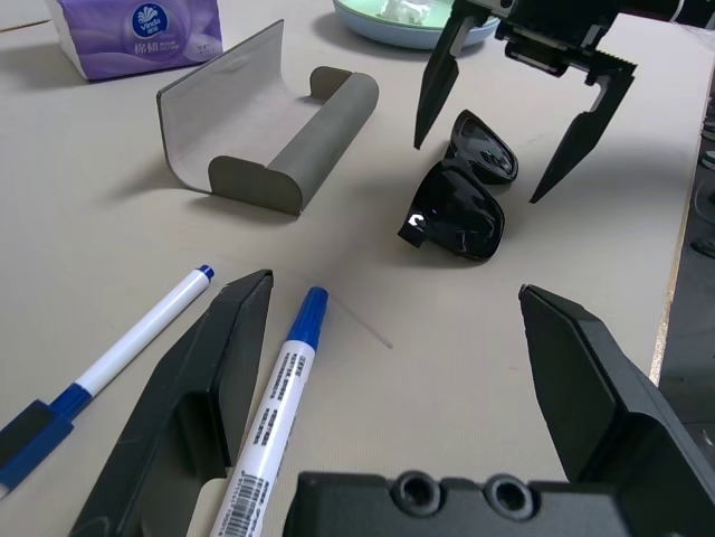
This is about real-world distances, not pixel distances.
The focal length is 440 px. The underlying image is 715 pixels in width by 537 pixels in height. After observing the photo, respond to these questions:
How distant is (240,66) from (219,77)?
0.090ft

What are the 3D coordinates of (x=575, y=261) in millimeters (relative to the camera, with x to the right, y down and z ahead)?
(128, -6, 254)

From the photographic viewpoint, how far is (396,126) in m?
0.351

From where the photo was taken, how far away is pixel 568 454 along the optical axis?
0.307 feet

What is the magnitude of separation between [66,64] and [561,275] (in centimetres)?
43.9

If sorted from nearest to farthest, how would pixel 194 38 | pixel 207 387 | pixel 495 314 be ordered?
1. pixel 207 387
2. pixel 495 314
3. pixel 194 38

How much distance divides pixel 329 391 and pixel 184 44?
347 millimetres

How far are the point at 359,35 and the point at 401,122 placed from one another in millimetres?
206

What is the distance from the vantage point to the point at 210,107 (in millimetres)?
285

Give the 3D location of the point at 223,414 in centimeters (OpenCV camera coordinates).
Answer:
(-2.4, 2.6, 8.0)

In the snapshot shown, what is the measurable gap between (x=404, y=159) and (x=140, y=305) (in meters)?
0.201

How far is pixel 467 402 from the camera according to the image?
187mm

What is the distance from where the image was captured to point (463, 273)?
0.791ft

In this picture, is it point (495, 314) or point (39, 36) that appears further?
point (39, 36)

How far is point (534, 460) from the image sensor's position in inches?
6.77

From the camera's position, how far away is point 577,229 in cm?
27.5

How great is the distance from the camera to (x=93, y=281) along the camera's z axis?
0.218m

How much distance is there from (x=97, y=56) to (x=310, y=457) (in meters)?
0.359

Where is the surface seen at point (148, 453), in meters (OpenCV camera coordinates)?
(-0.031, 0.027, 0.065)

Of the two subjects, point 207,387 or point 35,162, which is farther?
point 35,162

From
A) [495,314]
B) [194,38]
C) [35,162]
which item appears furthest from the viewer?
[194,38]

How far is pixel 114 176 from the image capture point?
0.910 feet

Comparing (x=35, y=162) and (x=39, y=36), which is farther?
(x=39, y=36)
